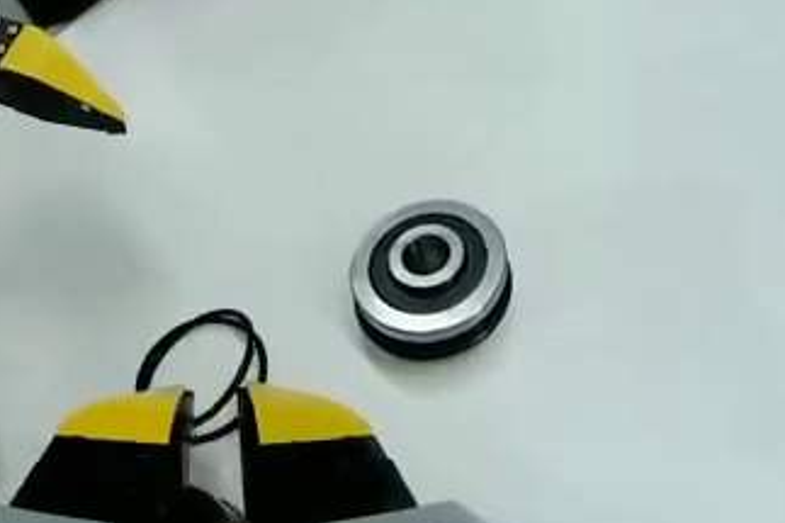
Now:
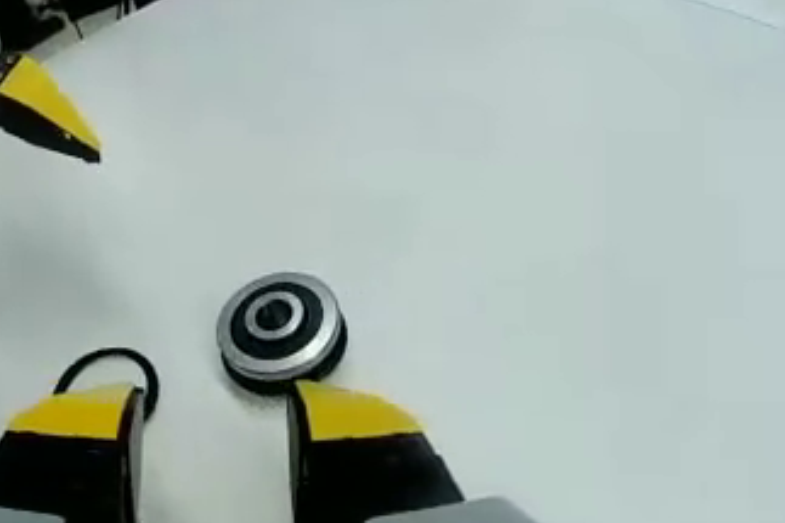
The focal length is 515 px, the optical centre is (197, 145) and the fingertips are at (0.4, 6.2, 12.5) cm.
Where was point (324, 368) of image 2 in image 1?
[486, 325]
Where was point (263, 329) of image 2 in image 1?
[413, 274]
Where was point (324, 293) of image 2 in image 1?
[485, 226]
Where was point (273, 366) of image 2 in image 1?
[425, 322]
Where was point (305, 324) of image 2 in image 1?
[466, 267]
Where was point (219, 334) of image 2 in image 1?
[354, 284]
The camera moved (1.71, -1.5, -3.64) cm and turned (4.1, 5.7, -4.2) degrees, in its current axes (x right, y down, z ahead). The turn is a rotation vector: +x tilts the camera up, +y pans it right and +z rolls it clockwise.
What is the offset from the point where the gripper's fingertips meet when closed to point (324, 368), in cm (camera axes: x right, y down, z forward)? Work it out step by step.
Match in image 1: (486, 325)
Lens distortion: too large to triangulate
Depth by eye ≈ 14.8 cm
Right of the camera ≈ 4.0 cm
Down from the camera ≈ 7.0 cm
Offset = (right, down, depth) - fingertips = (4.0, 7.0, 14.8) - (0.4, 6.2, 12.5) = (3.6, 0.8, 2.3) cm
Between the fingers? no
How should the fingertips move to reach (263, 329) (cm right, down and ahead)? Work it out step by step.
Match in image 1: (413, 274)
Lens distortion: too large to triangulate
Depth by eye ≈ 15.6 cm
Right of the camera ≈ 2.1 cm
Down from the camera ≈ 5.9 cm
Offset = (right, down, depth) - fingertips = (2.1, 5.9, 15.6) - (0.4, 6.2, 12.5) = (1.7, -0.3, 3.1) cm
Between the fingers? no
